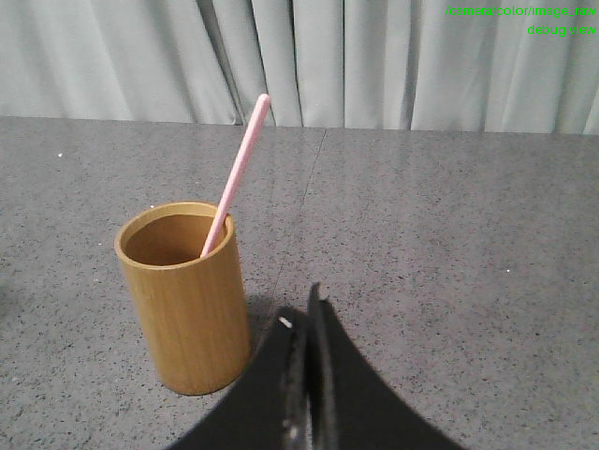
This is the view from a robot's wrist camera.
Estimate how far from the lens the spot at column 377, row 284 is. It's 45.8 cm away.
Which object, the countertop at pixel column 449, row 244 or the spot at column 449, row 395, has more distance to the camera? The countertop at pixel column 449, row 244 is deeper.
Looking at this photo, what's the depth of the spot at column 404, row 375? It's roughly 37.1 cm from the lens.
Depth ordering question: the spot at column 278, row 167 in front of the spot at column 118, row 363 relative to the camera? No
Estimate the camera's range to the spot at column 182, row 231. I'd say 36.4 cm.
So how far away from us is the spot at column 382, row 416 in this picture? It's about 6.8 cm away.
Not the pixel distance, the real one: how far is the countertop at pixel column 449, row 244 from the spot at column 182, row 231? That's roughly 29.5 cm.
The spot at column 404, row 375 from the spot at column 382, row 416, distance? Best guess: 32.7 cm.
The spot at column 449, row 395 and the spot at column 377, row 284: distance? 12.9 cm
